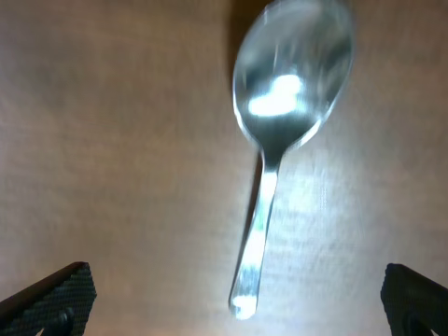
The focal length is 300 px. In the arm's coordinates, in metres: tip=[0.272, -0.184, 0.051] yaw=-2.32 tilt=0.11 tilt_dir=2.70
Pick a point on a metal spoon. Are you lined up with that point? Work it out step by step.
Metal spoon: at (286, 89)
Spot straight below the gripper: (230, 175)
Error right in the picture ≈ 0.021 m
Error up in the picture ≈ 0.045 m
Picture right, in the arm's axes = (cos(yaw), sin(yaw)) = (cos(-2.32), sin(-2.32)) = (-0.681, -0.732)
Picture up, in the arm's axes = (-sin(yaw), cos(yaw)) = (0.732, -0.681)
Move = error right × picture right + error up × picture up = 0.021 × (-0.681, -0.732) + 0.045 × (0.732, -0.681) = (0.019, -0.046) m
New position = tip + move = (0.272, -0.184) + (0.019, -0.046) = (0.291, -0.230) m
Length of the move = √(0.019² + (-0.046)²) = 0.050 m
Lined up (within 0.02 m)? 0.050 ≥ 0.02, so no
